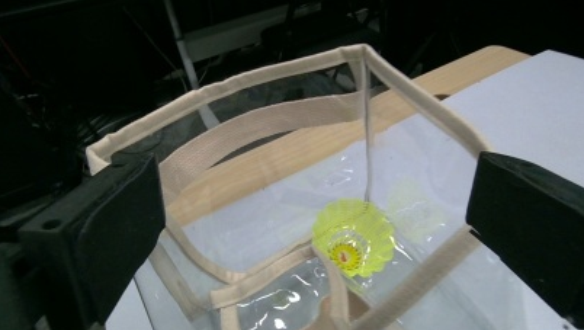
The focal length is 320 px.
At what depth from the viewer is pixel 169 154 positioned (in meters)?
0.218

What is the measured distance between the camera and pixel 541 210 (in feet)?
0.227

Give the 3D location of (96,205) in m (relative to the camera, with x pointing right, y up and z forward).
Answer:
(-0.040, -0.008, 0.064)

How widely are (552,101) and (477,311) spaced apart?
380 mm

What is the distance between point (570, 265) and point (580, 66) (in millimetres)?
669

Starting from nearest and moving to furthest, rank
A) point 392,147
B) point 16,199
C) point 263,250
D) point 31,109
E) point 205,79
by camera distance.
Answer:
point 263,250 → point 392,147 → point 16,199 → point 31,109 → point 205,79

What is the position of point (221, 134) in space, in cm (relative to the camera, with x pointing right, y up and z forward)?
(-5.4, 2.3, 24.0)

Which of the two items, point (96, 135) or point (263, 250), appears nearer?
point (263, 250)

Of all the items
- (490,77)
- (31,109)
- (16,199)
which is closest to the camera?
(490,77)

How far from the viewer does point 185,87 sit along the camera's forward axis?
72.09 inches

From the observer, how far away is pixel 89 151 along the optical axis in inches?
6.50

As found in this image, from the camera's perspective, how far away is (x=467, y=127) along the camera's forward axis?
0.135m

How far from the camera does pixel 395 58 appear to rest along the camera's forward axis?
1549mm

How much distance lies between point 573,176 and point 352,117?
31.3cm

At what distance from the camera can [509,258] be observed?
0.079 m

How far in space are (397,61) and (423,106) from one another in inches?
61.21

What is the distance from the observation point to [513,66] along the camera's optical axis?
54.7 centimetres

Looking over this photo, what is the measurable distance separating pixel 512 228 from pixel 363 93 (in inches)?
6.48

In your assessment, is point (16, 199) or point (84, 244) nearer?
point (84, 244)

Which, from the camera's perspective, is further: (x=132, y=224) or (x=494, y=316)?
(x=494, y=316)

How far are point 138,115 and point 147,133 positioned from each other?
1.698 metres

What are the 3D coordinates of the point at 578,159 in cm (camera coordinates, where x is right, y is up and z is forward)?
(35.4, 0.7, 38.5)

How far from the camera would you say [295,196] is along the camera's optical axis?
380mm
